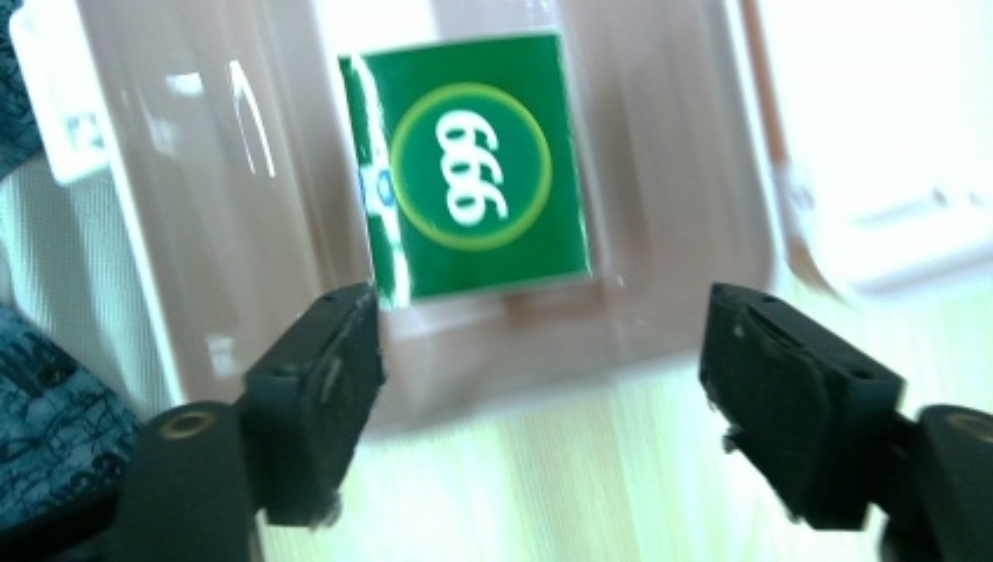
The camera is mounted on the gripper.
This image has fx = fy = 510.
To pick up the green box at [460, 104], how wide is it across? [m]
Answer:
Probably around 0.063 m.
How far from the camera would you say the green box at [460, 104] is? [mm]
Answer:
Roughly 149 mm.
